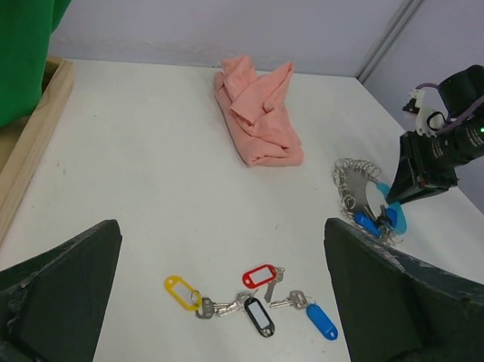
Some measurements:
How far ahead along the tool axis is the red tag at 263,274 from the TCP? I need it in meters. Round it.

0.11 meters along the approach axis.

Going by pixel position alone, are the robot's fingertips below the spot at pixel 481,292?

No.

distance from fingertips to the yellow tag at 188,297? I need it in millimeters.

The fingertips are 275 millimeters from the yellow tag at 188,297.

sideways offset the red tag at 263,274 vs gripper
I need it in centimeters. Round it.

I'd say 5 centimeters right.

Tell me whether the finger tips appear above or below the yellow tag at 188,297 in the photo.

The finger tips appear above the yellow tag at 188,297 in the photo.

